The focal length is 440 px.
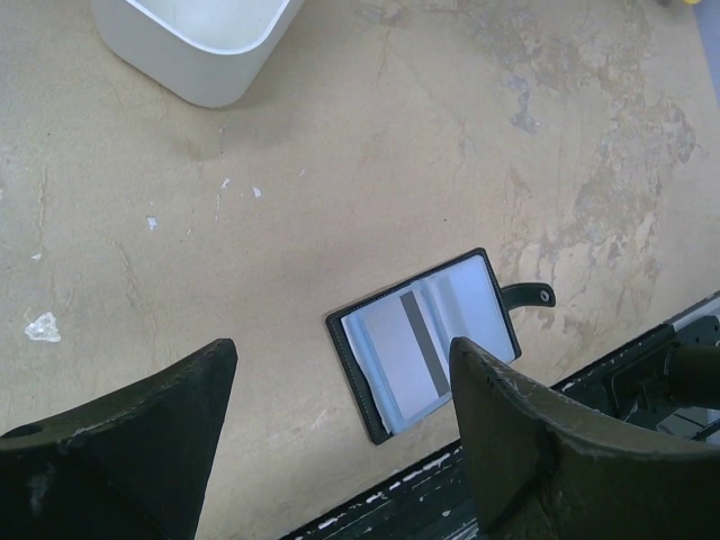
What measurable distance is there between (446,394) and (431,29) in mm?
312

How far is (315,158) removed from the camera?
0.327 metres

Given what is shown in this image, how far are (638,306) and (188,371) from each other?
494mm

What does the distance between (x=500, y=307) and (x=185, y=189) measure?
0.871ft

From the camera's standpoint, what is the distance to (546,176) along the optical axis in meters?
0.426

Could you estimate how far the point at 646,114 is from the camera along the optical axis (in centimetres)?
50.2

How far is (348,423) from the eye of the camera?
1.050ft

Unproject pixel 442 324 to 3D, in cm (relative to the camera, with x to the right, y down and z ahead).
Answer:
(6.1, 4.0, 34.9)

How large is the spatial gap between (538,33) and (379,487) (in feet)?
1.477

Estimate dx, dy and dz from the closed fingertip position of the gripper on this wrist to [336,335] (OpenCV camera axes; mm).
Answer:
(-13, 20, 168)

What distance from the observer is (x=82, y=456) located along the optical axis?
65mm

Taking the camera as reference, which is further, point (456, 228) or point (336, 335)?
point (456, 228)

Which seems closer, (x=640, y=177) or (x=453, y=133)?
(x=453, y=133)

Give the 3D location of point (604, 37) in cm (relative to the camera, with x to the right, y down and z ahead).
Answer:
(26.6, -26.3, 48.2)

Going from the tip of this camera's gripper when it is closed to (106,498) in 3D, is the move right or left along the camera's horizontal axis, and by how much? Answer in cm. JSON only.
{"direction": "left", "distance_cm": 3.5}

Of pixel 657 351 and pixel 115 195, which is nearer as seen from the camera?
pixel 115 195

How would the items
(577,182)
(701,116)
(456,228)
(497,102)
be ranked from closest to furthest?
1. (456,228)
2. (497,102)
3. (577,182)
4. (701,116)

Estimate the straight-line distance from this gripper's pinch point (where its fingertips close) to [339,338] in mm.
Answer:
170

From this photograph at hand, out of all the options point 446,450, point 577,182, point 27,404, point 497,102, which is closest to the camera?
point 27,404

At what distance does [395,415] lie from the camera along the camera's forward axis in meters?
0.321

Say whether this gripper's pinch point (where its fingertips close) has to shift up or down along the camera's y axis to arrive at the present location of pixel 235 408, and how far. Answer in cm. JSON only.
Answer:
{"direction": "down", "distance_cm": 6.4}

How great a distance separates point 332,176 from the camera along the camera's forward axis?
0.331 m

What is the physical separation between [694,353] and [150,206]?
1.667 feet

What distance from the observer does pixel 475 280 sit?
0.367 m

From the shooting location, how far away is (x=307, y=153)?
324 mm

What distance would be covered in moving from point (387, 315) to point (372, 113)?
0.162 metres

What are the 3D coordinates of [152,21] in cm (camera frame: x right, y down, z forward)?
(-10.7, -12.7, 21.8)
